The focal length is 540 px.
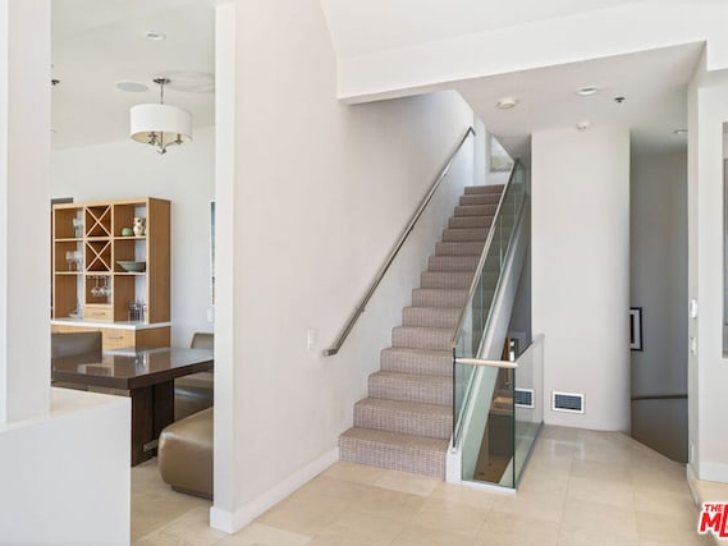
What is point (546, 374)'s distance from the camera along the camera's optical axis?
514 centimetres

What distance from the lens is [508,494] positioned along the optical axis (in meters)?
3.49

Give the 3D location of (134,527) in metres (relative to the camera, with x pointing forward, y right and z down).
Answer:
(2.93, -1.25, 1.39)

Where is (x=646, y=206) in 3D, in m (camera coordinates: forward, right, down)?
(6.51, 3.36, -0.79)

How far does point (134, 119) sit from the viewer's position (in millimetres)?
3951

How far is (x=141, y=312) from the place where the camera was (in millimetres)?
6226

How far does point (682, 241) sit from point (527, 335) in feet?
7.63

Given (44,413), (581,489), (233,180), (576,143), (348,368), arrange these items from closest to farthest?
1. (44,413)
2. (233,180)
3. (581,489)
4. (348,368)
5. (576,143)

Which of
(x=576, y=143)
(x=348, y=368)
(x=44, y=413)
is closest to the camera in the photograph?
(x=44, y=413)

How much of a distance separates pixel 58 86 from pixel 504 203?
421cm

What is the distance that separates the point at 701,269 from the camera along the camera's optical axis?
3.51 m

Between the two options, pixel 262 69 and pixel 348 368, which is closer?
pixel 262 69

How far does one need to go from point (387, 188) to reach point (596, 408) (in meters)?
2.78

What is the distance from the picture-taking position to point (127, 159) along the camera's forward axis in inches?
255

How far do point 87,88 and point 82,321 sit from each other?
9.05 ft

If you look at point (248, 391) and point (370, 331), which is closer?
point (248, 391)

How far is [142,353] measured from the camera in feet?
14.6

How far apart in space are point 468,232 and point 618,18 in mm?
3693

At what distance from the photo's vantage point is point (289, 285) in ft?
11.3

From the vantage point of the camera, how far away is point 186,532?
290 cm

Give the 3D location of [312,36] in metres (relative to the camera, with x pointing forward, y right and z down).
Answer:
(3.73, -0.35, -1.63)

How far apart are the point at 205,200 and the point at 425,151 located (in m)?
2.60

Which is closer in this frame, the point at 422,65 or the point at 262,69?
the point at 262,69
